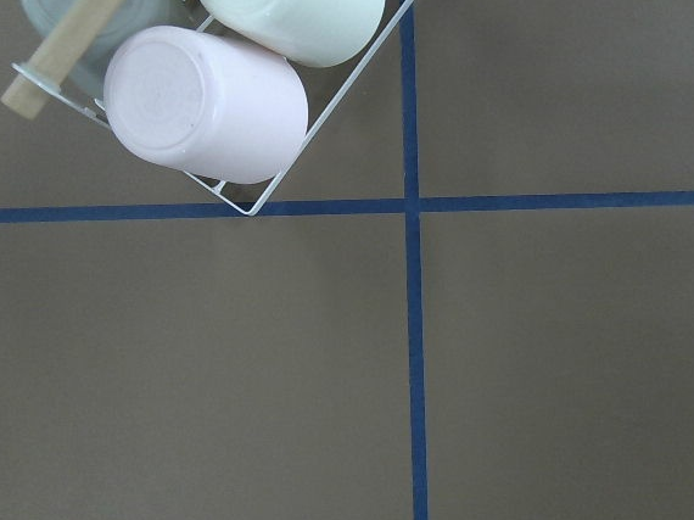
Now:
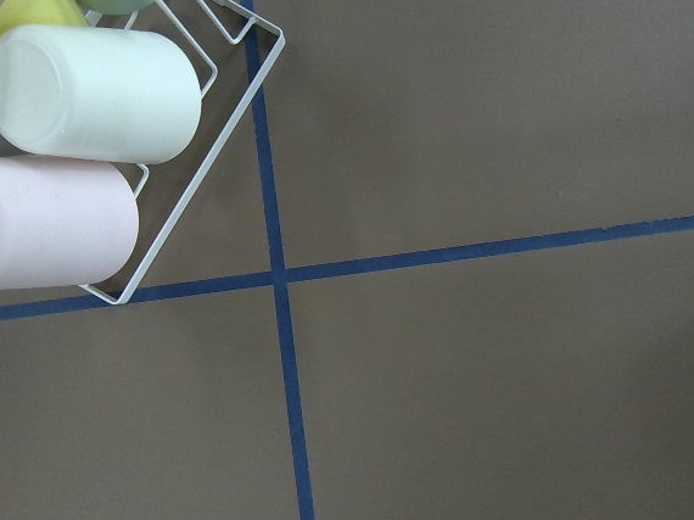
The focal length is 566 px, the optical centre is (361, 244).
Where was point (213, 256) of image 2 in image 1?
[347, 177]
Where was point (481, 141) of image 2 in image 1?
[635, 87]
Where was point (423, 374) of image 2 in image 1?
[549, 319]
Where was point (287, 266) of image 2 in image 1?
[421, 195]
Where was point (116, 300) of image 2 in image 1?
[247, 210]
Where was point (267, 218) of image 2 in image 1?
[405, 144]
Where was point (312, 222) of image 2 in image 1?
[451, 152]
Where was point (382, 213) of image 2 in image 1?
[525, 151]
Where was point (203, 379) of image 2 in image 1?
[326, 300]
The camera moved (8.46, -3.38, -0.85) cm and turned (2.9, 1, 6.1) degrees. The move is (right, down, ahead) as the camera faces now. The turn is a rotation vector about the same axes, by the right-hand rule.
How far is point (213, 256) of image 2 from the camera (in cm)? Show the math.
Match in image 1: (347, 177)
Lens distortion: small
Without the rotation = (347, 177) rotated by (-2.9, -1, -6.1) degrees = (332, 208)
Disparity in x = 332 − 213 = 119 px
Pixels from centre = 332 − 361 = -29 px
Depth = (focal length × move right − pixels from centre × move ahead) / disparity = (566 × 8.46 − (-29) × (-0.85)) / 119 = (4788.36 − 24.65) / 119 = 4763.71 / 119 = 40.0 cm
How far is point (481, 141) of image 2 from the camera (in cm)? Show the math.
Match in image 1: (635, 87)
Lens distortion: small
Without the rotation = (635, 87) rotated by (-2.9, -1, -6.1) degrees = (603, 92)
Disparity in x = 603 − 481 = 122 px
Pixels from centre = 603 − 361 = 242 px
Depth = (focal length × move right − pixels from centre × move ahead) / disparity = (566 × 8.46 − 242 × (-0.85)) / 122 = (4788.36 − (-205.7)) / 122 = 4994.06 / 122 = 40.9 cm
